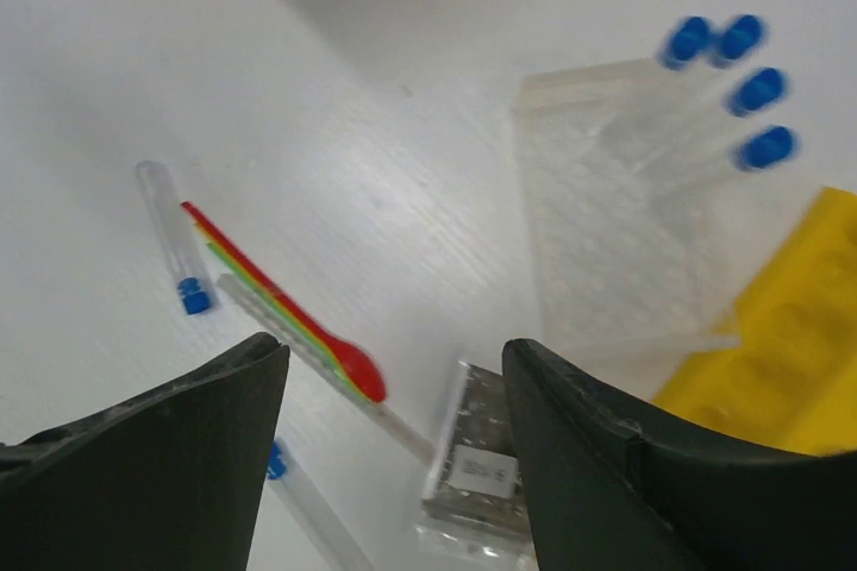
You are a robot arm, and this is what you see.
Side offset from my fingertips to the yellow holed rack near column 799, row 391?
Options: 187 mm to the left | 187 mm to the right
187 mm to the right
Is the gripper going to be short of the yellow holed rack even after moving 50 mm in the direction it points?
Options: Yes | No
No
